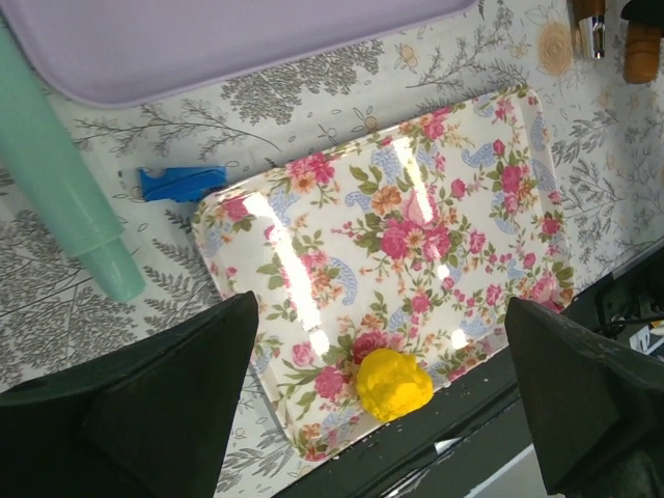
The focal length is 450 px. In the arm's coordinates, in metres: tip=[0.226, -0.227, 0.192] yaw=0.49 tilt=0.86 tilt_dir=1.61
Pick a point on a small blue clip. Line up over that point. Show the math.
Small blue clip: at (183, 183)
Where the gripper would land: (266, 252)
Error right in the picture ≈ -0.052 m
Error up in the picture ≈ 0.046 m
Picture right, in the arm's axes = (cos(yaw), sin(yaw)) = (cos(0.49), sin(0.49)) = (0.882, 0.471)
Picture up, in the arm's axes = (-sin(yaw), cos(yaw)) = (-0.471, 0.882)
Move = error right × picture right + error up × picture up = -0.052 × (0.882, 0.471) + 0.046 × (-0.471, 0.882) = (-0.068, 0.016) m
New position = tip + move = (0.226, -0.227) + (-0.068, 0.016) = (0.158, -0.211) m
Length of the move = √((-0.068)² + 0.016²) = 0.070 m
Lined up before moving (within 0.02 m)? 0.070 ≥ 0.02, so no
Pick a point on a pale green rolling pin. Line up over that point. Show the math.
Pale green rolling pin: at (39, 156)
Where the gripper would land: (266, 252)
Error right in the picture ≈ -0.117 m
Error up in the picture ≈ 0.058 m
Picture right, in the arm's axes = (cos(yaw), sin(yaw)) = (cos(0.49), sin(0.49)) = (0.882, 0.471)
Picture up, in the arm's axes = (-sin(yaw), cos(yaw)) = (-0.471, 0.882)
Move = error right × picture right + error up × picture up = -0.117 × (0.882, 0.471) + 0.058 × (-0.471, 0.882) = (-0.131, -0.004) m
New position = tip + move = (0.226, -0.227) + (-0.131, -0.004) = (0.095, -0.231) m
Length of the move = √((-0.131)² + (-0.004)²) = 0.131 m
Lined up before moving (within 0.02 m)? 0.131 ≥ 0.02, so no
